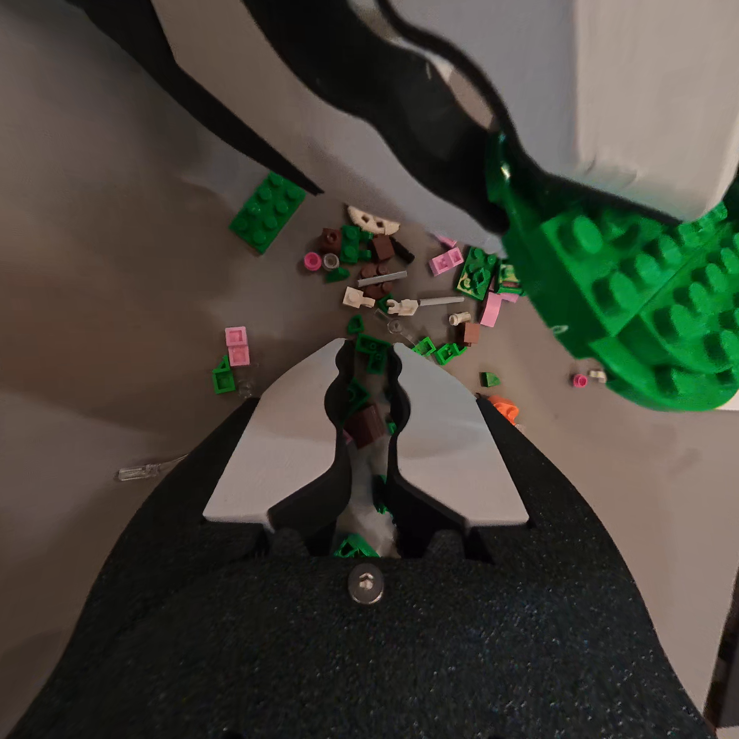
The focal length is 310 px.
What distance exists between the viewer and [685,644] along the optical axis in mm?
217

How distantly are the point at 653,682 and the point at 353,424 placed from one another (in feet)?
0.367

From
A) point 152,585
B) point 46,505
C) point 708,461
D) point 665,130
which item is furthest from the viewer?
point 708,461

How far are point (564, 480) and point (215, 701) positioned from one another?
0.073 meters

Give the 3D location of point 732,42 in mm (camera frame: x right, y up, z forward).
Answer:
(31, 28, 27)

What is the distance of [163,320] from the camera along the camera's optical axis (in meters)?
0.126

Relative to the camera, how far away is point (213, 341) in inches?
5.17

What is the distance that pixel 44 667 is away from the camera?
0.405ft

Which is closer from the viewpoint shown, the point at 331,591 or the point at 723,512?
the point at 331,591

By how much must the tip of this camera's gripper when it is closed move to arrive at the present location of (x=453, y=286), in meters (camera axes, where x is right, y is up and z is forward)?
(0.042, 0.032, 0.014)

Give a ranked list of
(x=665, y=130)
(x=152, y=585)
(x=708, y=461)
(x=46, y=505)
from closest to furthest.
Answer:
1. (x=665, y=130)
2. (x=152, y=585)
3. (x=46, y=505)
4. (x=708, y=461)

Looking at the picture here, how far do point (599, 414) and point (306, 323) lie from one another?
179 millimetres

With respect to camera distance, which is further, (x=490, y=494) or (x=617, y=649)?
(x=490, y=494)

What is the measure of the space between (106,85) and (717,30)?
0.175 m

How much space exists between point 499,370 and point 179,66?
163 millimetres

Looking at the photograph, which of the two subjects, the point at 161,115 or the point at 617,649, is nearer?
the point at 617,649

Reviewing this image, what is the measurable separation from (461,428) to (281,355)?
0.287ft

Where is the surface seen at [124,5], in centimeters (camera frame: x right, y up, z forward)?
(-4.9, 7.2, 6.1)

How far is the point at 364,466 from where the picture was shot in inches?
5.98

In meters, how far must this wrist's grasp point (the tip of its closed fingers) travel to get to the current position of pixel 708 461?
0.250

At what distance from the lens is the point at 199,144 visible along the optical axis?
0.125 m

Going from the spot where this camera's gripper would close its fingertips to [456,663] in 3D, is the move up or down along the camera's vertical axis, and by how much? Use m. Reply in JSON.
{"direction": "down", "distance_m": 0.049}

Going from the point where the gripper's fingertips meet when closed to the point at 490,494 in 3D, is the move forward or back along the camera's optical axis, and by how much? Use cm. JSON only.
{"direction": "back", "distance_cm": 7.6}

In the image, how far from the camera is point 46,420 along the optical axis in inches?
4.67

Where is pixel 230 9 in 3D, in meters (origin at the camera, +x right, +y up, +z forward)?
(-0.021, 0.055, 0.047)

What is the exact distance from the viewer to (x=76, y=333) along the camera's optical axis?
4.69 inches

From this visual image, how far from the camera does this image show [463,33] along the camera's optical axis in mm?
32
